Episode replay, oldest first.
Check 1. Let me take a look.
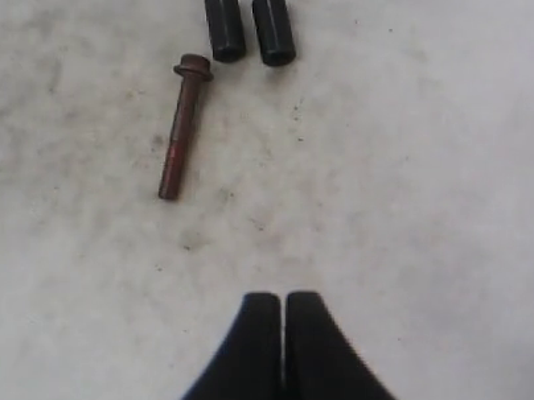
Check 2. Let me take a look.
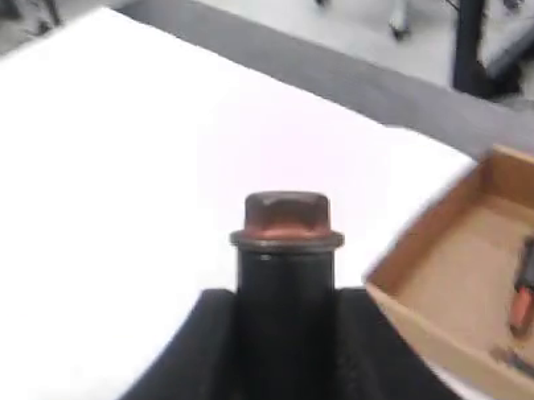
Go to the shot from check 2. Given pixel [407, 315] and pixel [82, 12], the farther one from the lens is pixel [82, 12].
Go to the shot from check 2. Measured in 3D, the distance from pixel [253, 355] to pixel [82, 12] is 243.2 centimetres.
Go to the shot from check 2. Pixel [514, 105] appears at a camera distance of 169.4 centimetres.
